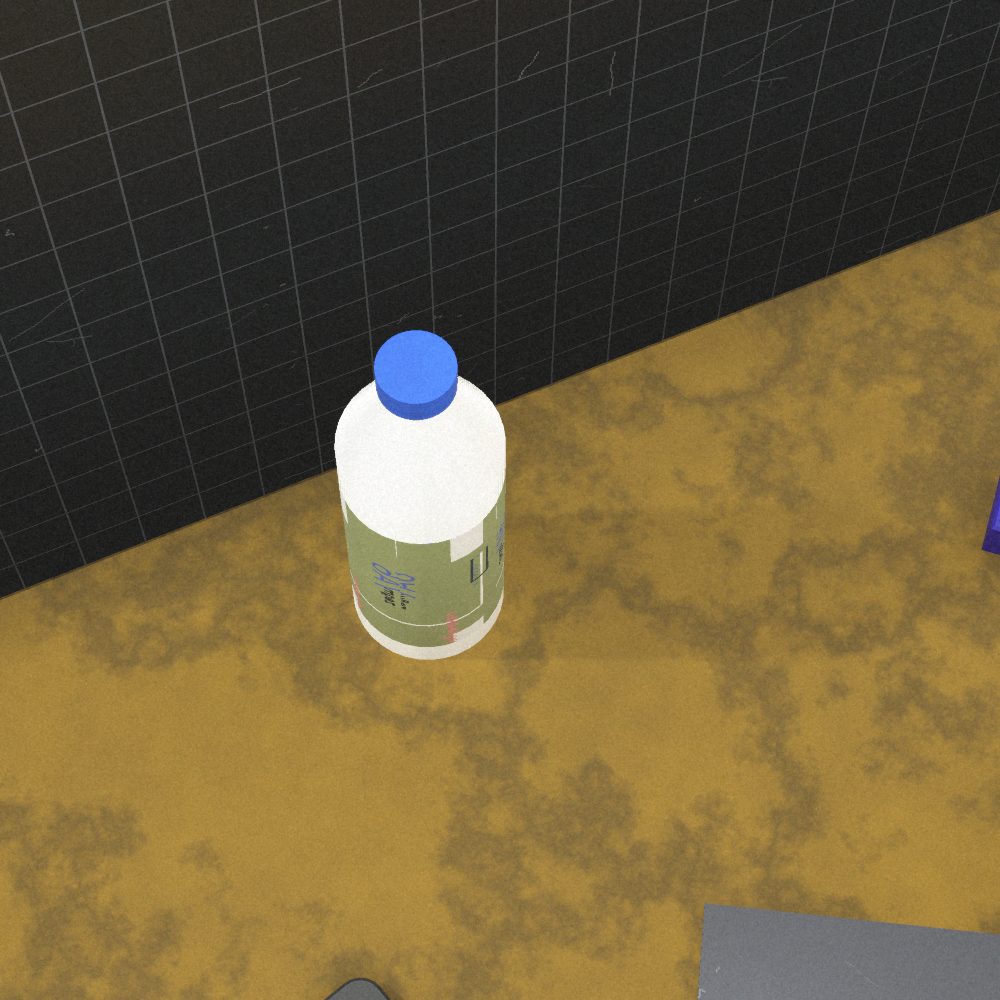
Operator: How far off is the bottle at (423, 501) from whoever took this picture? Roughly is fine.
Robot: It's about 92cm away.
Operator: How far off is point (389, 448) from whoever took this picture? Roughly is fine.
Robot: It's about 90cm away.
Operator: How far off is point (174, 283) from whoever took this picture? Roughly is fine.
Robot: It's about 112cm away.
